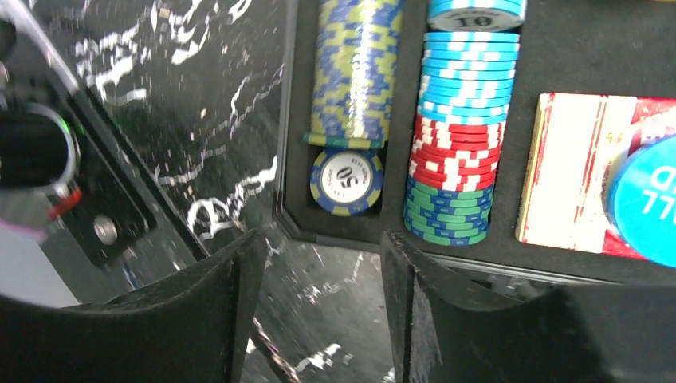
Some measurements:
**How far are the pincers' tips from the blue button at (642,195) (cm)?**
About 12.2 centimetres.

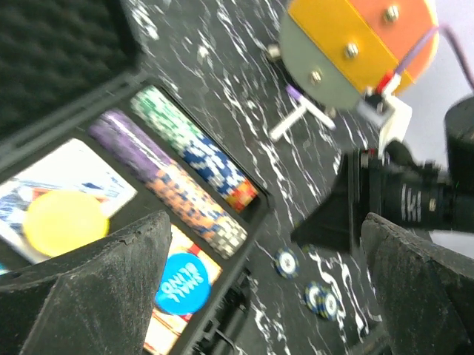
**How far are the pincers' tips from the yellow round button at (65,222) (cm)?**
About 16.1 centimetres.

